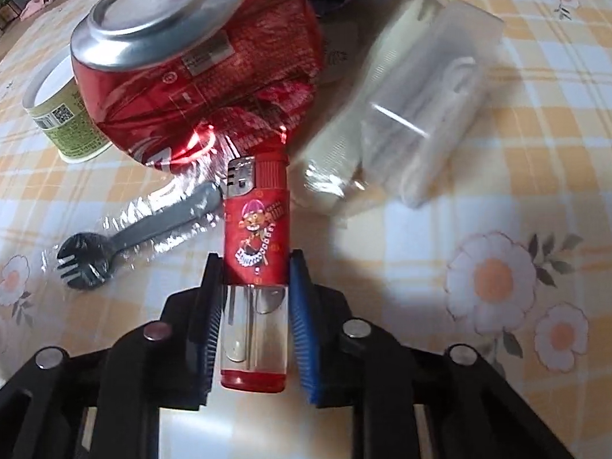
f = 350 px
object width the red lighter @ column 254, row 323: 2 cm
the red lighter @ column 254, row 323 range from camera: 11 cm
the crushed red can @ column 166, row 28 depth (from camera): 9 cm
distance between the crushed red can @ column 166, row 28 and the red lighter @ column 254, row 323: 9 cm
